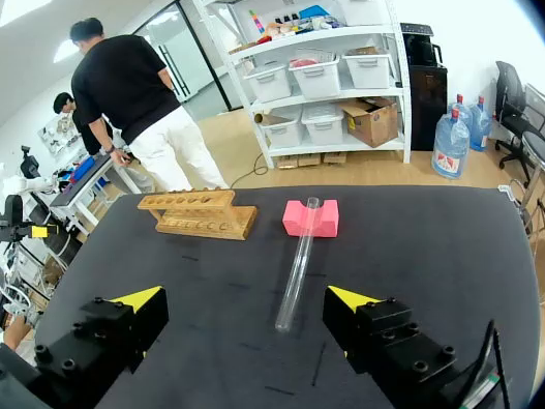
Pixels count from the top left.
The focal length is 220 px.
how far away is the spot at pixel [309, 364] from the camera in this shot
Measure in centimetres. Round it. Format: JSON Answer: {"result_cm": 20}
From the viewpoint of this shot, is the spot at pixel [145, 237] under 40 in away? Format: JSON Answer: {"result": true}
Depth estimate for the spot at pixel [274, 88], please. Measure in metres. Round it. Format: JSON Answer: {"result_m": 1.34}
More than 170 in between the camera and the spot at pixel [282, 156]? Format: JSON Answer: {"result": false}
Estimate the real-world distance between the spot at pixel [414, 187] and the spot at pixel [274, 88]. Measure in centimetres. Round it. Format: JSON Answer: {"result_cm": 128}
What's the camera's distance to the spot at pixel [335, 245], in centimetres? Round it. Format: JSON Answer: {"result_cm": 31}
